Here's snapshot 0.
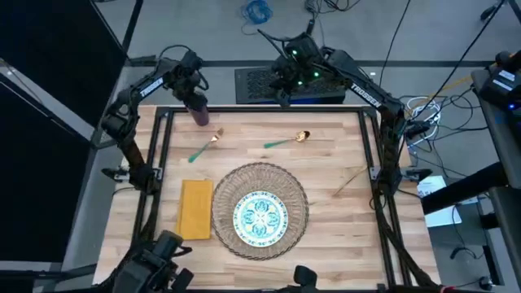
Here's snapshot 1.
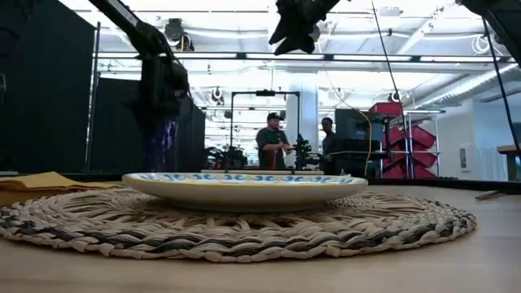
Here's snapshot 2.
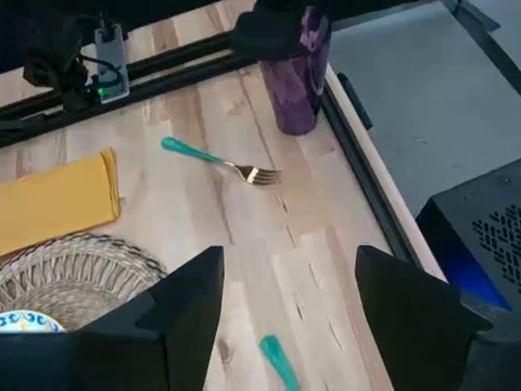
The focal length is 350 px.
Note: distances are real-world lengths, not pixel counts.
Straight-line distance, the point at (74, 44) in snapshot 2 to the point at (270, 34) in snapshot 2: 320 millimeters.
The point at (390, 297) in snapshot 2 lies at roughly 84 millimeters from the camera.
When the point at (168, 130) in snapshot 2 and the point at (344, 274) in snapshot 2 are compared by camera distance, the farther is the point at (168, 130) in snapshot 2.
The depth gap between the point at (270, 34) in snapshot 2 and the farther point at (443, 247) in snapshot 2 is 278 millimeters.
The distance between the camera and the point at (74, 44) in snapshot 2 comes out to 492 millimeters.
